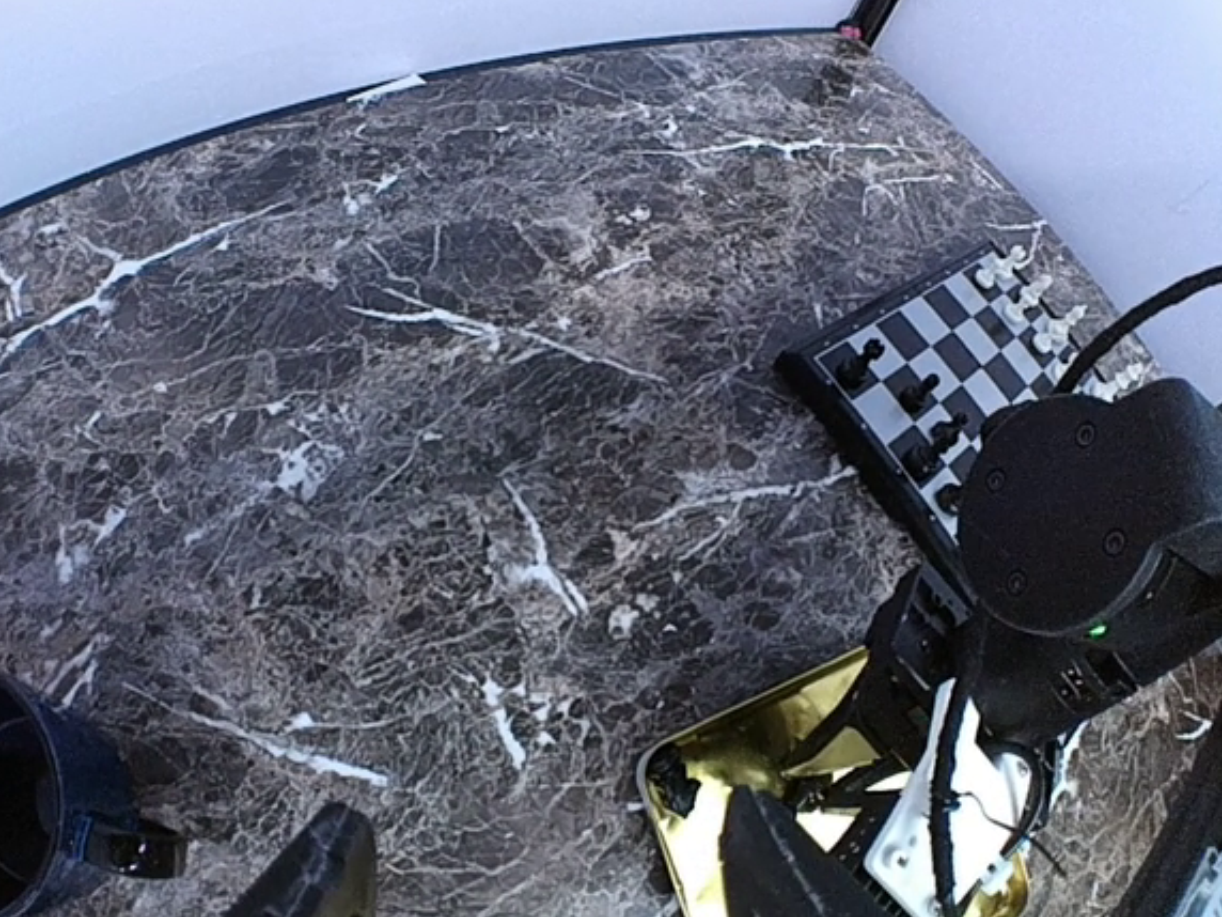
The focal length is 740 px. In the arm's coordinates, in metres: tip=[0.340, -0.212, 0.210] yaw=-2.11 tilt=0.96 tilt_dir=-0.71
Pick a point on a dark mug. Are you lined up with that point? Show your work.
Dark mug: pixel (3, 811)
Where the gripper would land if it went straight down: (435, 830)
Gap right in the picture ≈ -0.181 m
Gap up in the picture ≈ -0.016 m, ignoring height (the point only appears above the landing spot because of the viewpoint)
Picture right, in the arm's axes = (cos(yaw), sin(yaw)) = (cos(-2.11), sin(-2.11)) = (-0.513, -0.858)
Picture up, in the arm's axes = (-sin(yaw), cos(yaw)) = (0.858, -0.513)
Move = gap right × picture right + gap up × picture up = -0.181 × (-0.513, -0.858) + (-0.016) × (0.858, -0.513) = (0.079, 0.164) m
New position = tip + move = (0.340, -0.212) + (0.079, 0.164) = (0.419, -0.048) m
Length of the move = √(0.079² + 0.164²) = 0.182 m
Lined up (within 0.02 m)? 0.182 ≥ 0.02, so no
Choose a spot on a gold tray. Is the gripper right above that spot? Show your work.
Gold tray: pixel (738, 747)
Where the gripper would land if it went straight down: (435, 830)
Gap right in the picture ≈ 0.131 m
Gap up in the picture ≈ 0.033 m
Picture right, in the arm's axes = (cos(yaw), sin(yaw)) = (cos(-2.11), sin(-2.11)) = (-0.513, -0.858)
Picture up, in the arm's axes = (-sin(yaw), cos(yaw)) = (0.858, -0.513)
Move = gap right × picture right + gap up × picture up = 0.131 × (-0.513, -0.858) + 0.033 × (0.858, -0.513) = (-0.039, -0.129) m
New position = tip + move = (0.340, -0.212) + (-0.039, -0.129) = (0.301, -0.341) m
Length of the move = √((-0.039)² + (-0.129)²) = 0.135 m
Lined up (within 0.02 m)? 0.135 ≥ 0.02, so no
